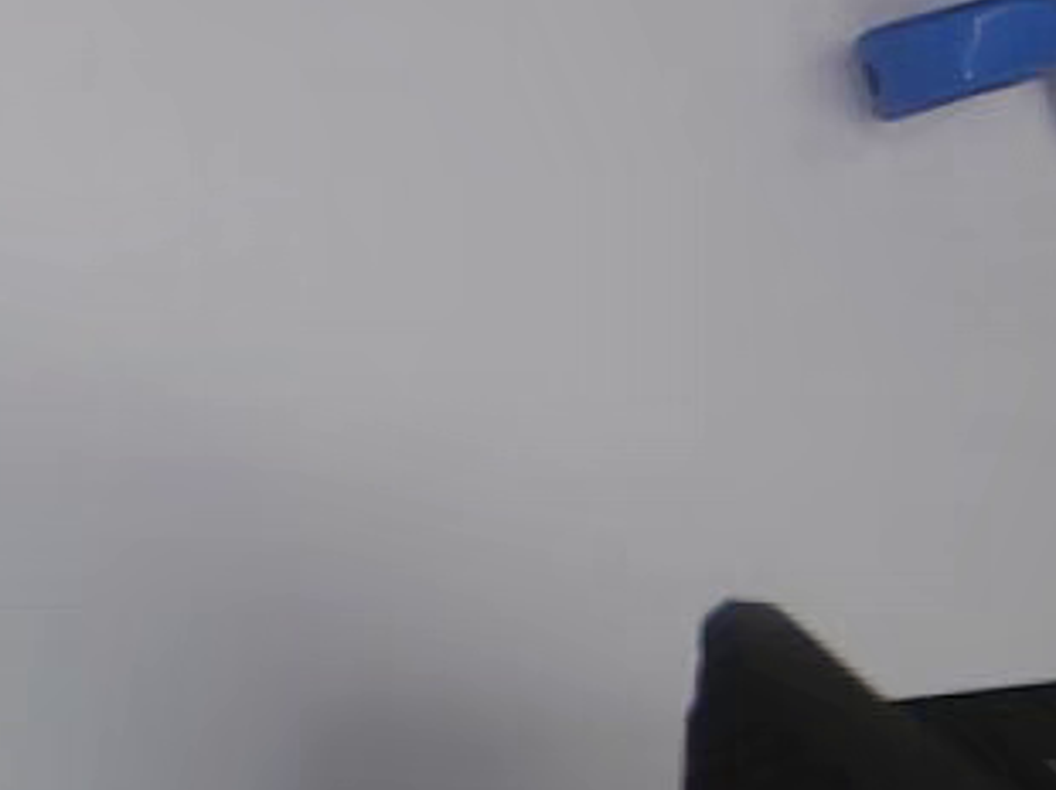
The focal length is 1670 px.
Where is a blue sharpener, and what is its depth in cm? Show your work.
Position in the image: (931, 59)
Endpoints: (956, 6), (982, 91)
Span in the image = √((982 - 956)² + (91 - 6)²) = 89 px
Real span ≈ 1.8 cm
Depth = focal length × real span / span in the image = 1670 × 1.8 / 89 = 33.8 cm
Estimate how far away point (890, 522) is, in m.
0.374
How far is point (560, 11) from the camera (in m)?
0.370
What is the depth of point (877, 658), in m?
0.373
